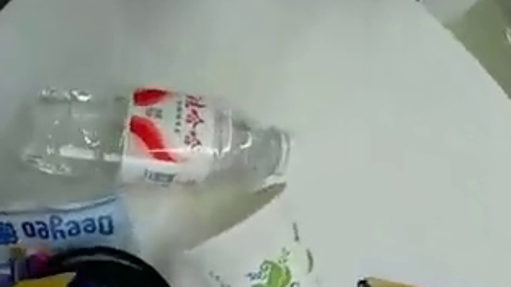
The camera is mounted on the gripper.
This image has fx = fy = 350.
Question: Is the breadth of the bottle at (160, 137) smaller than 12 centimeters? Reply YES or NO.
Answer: YES

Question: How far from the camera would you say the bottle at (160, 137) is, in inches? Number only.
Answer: 7

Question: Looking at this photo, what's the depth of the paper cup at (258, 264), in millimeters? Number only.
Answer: 165

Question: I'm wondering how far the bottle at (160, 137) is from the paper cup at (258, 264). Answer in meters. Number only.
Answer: 0.08

